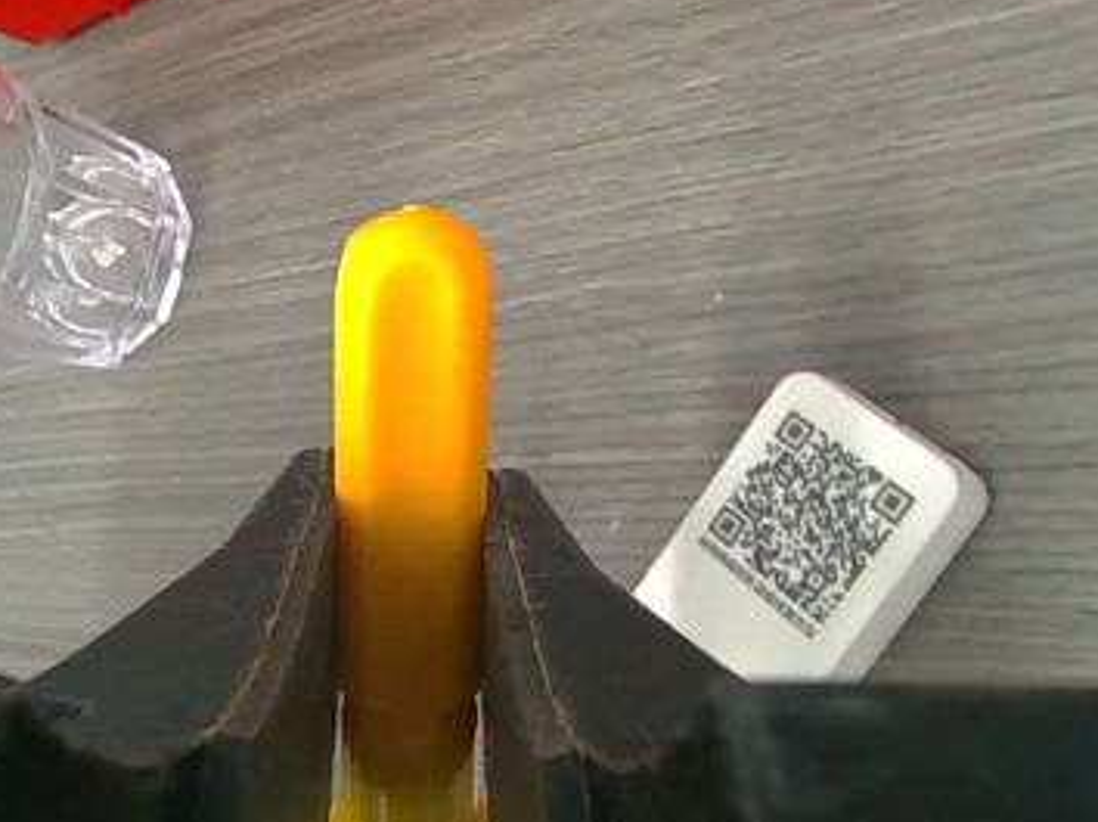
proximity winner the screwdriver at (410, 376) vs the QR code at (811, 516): the screwdriver
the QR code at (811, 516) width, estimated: 24mm
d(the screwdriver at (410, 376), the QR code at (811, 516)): 105mm
